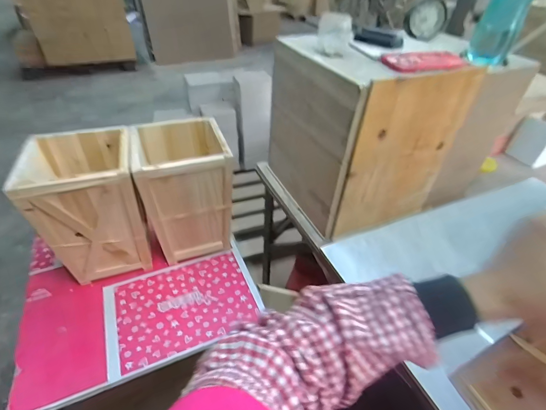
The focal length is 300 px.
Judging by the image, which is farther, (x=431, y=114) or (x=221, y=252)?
(x=221, y=252)

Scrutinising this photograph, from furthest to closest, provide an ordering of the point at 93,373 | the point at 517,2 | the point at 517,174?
the point at 517,174 > the point at 93,373 > the point at 517,2

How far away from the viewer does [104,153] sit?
888 millimetres

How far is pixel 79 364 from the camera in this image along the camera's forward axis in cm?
74.0

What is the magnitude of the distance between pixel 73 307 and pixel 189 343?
35.8cm

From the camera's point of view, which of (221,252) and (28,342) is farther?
(221,252)

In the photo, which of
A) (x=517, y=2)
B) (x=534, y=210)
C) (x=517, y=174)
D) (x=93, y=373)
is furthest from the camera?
(x=517, y=174)

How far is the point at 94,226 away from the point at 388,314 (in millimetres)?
763

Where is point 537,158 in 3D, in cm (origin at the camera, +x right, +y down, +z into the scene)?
(85.8, -15.0, 98.9)

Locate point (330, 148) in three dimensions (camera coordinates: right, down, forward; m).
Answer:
(0.117, -0.114, 0.615)

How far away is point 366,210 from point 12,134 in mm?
2008

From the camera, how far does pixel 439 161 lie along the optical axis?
71.8cm

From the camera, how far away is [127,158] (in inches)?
29.24

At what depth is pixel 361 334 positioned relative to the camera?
255 mm

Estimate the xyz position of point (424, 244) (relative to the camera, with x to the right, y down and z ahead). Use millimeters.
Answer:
(366, 96, 737)

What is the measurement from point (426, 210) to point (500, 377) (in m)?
0.471

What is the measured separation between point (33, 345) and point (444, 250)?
1.047 metres

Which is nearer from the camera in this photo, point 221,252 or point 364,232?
point 364,232

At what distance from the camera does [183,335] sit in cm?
80.7

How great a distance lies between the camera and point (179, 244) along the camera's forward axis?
94.0 cm

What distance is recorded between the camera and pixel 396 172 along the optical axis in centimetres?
67.5

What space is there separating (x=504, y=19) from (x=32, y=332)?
132.1 centimetres

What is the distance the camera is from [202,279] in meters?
0.946
